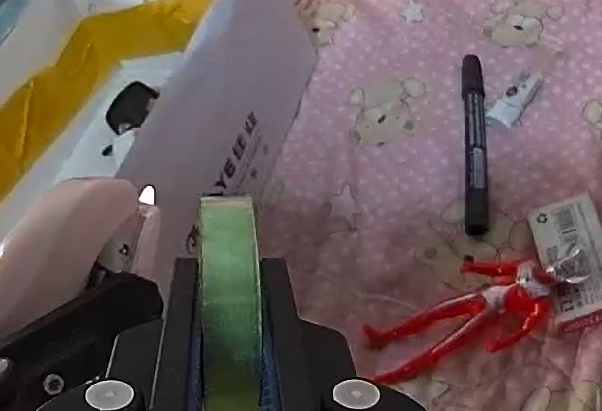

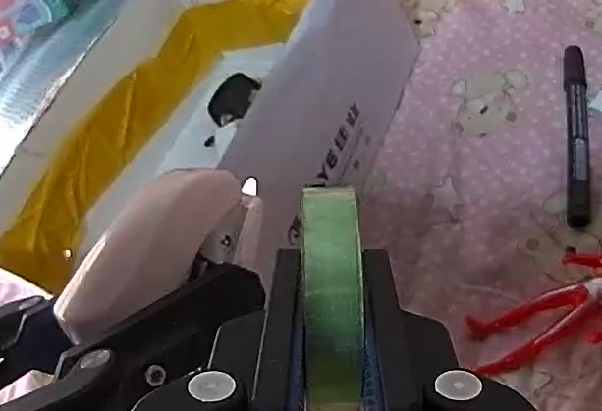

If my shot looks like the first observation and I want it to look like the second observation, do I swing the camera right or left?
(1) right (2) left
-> 2
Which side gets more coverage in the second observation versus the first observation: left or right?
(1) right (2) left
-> 2
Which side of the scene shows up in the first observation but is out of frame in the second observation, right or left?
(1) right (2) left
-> 1
